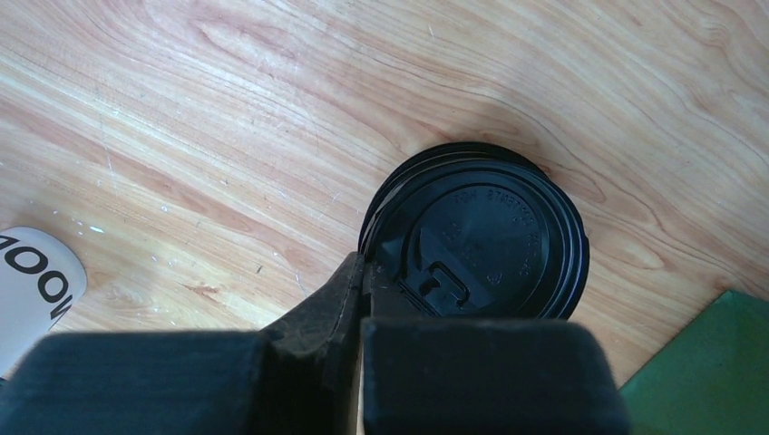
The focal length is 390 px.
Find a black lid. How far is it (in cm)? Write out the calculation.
Location: (473, 237)
Edges: (363, 226), (584, 232)
Size in pixels = √((584 − 363)² + (232 − 226)²) = 221 px
Actual size ≈ 9.3 cm
Depth = focal length × actual size ÷ size in pixels = 390 × 9.3 ÷ 221 = 16.4 cm
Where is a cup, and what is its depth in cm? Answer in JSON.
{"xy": [43, 281], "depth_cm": 22.8}
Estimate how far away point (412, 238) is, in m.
0.165
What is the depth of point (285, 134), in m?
0.193
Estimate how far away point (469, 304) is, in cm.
17.5
